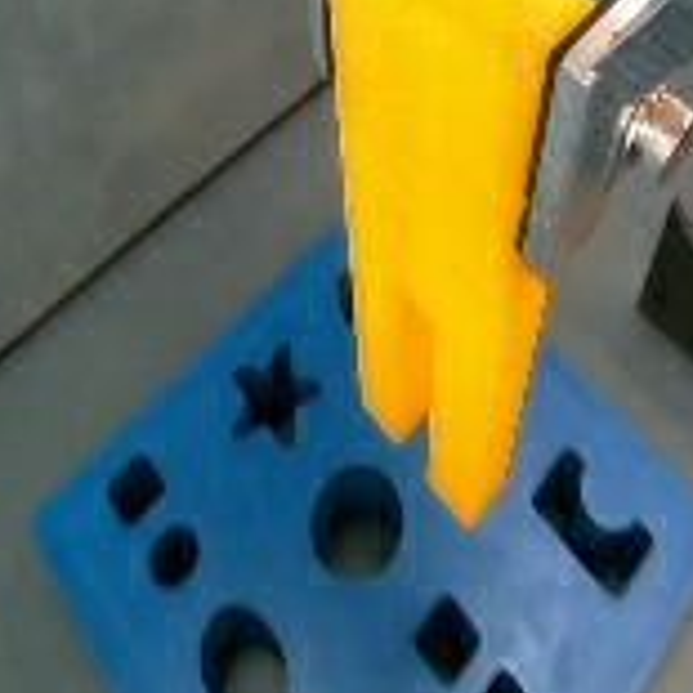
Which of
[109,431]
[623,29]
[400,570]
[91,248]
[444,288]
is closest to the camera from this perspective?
[623,29]

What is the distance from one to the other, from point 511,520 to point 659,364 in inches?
5.66

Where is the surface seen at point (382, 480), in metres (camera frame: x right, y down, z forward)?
(0.018, 0.047, 0.335)

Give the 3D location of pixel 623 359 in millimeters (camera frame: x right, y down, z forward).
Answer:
(162, 6, 400)

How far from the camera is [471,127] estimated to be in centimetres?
12.7

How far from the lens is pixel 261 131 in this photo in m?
0.50

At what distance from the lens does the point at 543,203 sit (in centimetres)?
12.2

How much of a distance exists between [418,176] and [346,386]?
0.20 m

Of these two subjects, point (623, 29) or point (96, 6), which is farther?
point (96, 6)

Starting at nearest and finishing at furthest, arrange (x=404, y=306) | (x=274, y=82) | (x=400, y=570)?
1. (x=404, y=306)
2. (x=400, y=570)
3. (x=274, y=82)

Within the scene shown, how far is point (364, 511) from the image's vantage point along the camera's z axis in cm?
36.5

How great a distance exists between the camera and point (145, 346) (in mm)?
429

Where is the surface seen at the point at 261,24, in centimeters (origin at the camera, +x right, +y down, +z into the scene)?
(-5.9, -16.8, 48.0)

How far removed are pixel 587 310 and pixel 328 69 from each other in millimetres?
302

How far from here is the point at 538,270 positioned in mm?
132

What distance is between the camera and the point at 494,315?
15.5 centimetres

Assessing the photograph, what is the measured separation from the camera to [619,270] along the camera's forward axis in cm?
42.6

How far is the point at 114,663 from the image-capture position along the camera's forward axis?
305 mm

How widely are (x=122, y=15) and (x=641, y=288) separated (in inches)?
13.72

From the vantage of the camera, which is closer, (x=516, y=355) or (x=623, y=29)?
(x=623, y=29)

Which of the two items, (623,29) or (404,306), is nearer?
(623,29)

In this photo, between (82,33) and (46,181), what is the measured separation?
0.07 m

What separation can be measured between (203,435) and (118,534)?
0.05 meters
